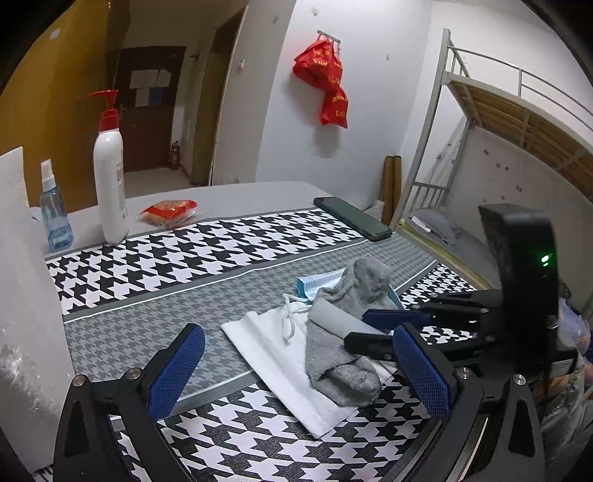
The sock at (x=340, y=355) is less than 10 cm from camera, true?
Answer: no
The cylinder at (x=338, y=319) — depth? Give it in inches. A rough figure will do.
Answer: 8 in
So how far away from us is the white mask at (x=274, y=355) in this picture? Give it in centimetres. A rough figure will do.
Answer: 17 cm
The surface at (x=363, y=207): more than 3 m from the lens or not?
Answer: no
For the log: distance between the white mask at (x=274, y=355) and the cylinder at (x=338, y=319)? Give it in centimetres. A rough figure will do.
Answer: 6 cm
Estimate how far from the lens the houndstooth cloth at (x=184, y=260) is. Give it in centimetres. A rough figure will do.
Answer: 24 cm
